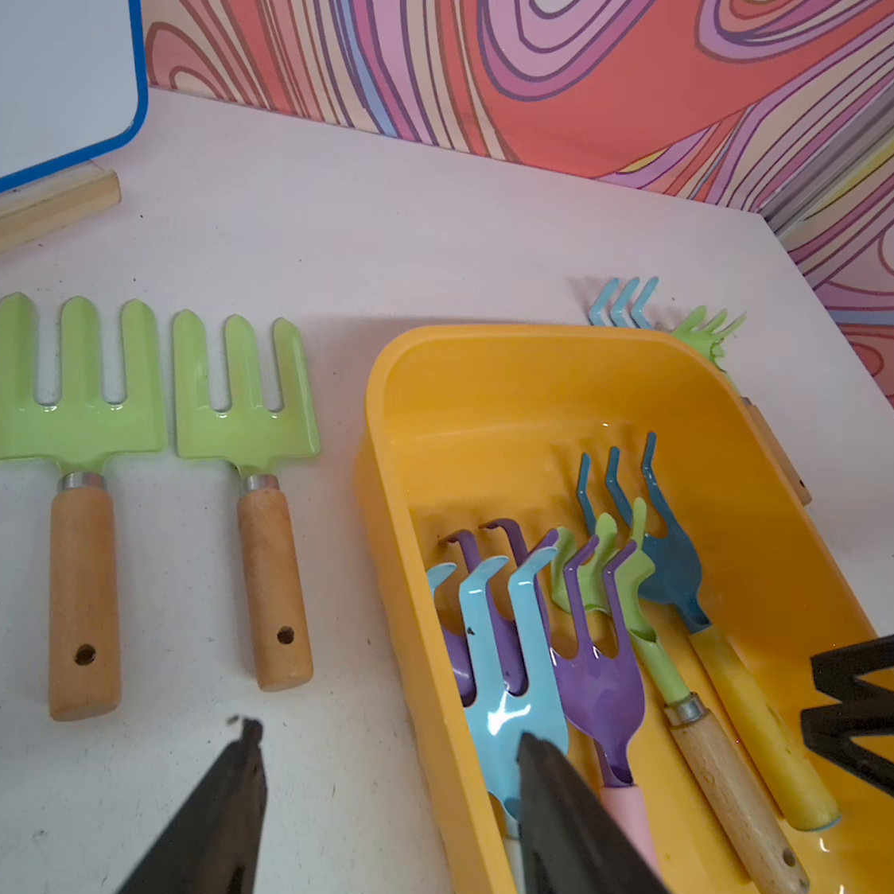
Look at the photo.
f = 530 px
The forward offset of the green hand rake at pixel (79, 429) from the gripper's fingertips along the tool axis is 15.6 cm.
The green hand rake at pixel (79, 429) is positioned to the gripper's left.
